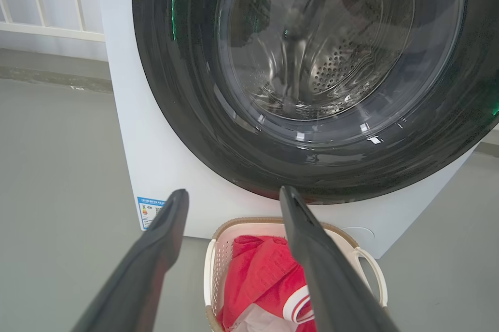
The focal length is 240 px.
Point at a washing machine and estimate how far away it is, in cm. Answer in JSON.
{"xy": [330, 90], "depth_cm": 34.4}
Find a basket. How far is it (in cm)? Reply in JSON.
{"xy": [253, 226], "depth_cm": 44.9}
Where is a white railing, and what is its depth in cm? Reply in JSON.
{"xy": [51, 32], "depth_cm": 92.5}
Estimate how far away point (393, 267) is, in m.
0.533
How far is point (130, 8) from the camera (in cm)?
26.8
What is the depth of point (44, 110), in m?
0.810
